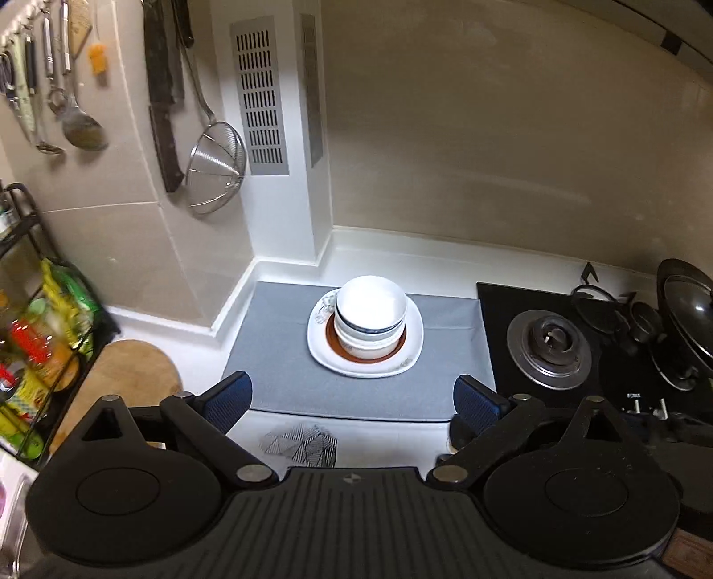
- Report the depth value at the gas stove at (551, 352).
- 56.1 cm
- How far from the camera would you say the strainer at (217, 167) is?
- 45.4 cm
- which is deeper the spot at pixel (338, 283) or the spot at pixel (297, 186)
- The spot at pixel (338, 283)
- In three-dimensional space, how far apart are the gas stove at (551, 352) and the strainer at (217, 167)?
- 67.0 cm
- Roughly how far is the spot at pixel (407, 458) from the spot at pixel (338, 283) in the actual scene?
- 41.1 cm
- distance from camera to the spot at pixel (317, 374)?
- 58.4 cm
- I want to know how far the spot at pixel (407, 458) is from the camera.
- 47.3 cm
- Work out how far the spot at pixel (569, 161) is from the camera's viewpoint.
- 57.3 cm
